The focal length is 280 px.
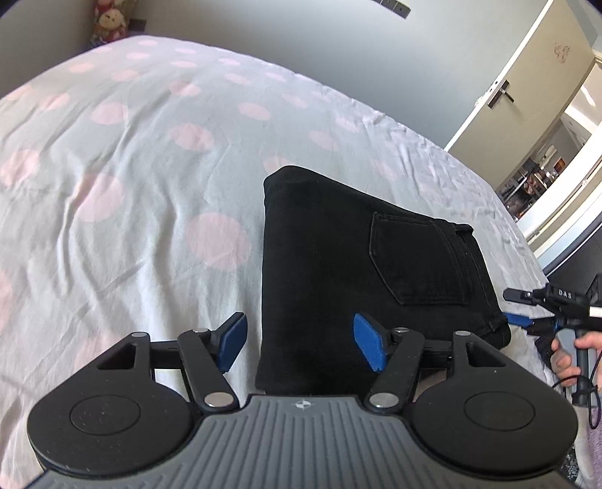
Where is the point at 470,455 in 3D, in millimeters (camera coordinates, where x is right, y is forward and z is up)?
(33, 37, -41)

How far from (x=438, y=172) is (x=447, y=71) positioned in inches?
50.34

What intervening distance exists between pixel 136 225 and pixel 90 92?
1.103 feet

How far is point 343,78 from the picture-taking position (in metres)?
1.502

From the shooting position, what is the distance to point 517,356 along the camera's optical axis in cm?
41.5

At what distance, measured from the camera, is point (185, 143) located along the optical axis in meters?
0.329

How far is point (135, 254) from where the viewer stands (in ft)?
0.691

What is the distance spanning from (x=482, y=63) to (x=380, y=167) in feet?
5.688

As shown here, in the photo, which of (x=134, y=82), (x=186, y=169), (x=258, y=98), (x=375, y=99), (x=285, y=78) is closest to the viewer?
(x=186, y=169)

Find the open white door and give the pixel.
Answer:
(500,98)

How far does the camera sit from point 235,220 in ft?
0.952

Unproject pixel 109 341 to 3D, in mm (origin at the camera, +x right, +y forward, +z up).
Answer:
(-145, 163, -68)

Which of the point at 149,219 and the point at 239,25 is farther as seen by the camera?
the point at 239,25

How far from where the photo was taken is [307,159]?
0.465 metres

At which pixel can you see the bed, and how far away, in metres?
[124, 158], 0.262 metres

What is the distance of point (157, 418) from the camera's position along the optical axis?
49 millimetres

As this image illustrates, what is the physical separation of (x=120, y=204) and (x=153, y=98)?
0.271 metres

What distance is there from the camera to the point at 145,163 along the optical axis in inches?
10.71

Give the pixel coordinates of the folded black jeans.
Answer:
(339, 271)

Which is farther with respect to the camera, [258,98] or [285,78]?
[285,78]
